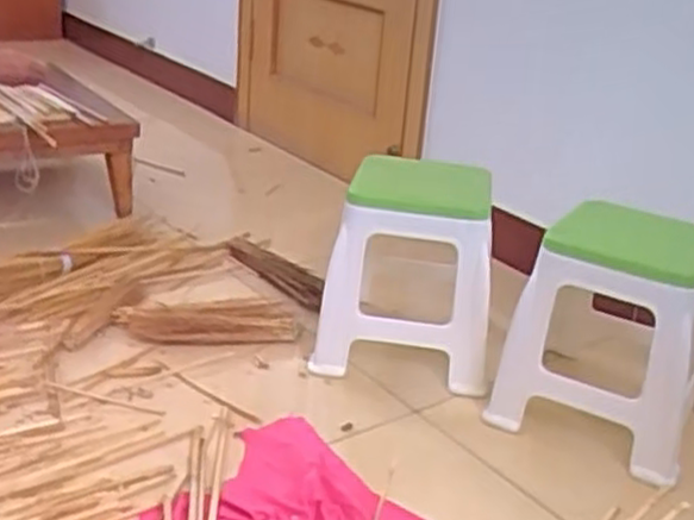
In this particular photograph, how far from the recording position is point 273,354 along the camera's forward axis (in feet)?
5.041

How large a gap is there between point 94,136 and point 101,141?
30 mm

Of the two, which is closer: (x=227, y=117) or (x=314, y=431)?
(x=314, y=431)

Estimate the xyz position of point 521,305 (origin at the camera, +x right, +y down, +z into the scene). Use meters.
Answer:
(0.269, 0.070, 1.312)

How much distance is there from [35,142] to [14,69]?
0.153m

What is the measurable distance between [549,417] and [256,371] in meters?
0.491

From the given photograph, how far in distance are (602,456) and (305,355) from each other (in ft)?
1.777

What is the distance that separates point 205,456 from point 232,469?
0.046m

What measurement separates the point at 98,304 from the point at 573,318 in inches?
34.02

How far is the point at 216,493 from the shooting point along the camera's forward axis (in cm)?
116.1

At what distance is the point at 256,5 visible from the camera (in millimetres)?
2630

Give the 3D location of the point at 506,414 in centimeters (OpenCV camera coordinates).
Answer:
(25.0, 24.3, 134.3)

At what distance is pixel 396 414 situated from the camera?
135.4cm

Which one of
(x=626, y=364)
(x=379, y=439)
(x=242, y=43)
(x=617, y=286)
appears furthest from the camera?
(x=242, y=43)

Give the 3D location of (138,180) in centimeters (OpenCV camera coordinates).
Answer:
(-55.4, -21.3, 234.5)

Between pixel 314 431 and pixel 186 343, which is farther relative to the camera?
pixel 186 343

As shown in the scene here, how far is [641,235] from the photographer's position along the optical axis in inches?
47.80

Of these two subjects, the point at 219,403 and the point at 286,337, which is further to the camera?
the point at 286,337

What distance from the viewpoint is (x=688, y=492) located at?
125.4cm

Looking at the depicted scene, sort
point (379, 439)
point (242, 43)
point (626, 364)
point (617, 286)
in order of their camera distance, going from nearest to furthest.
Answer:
point (617, 286)
point (379, 439)
point (626, 364)
point (242, 43)

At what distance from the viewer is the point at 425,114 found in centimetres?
218.6

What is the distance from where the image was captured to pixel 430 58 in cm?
200.5

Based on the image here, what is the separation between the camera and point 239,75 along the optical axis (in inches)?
112.17
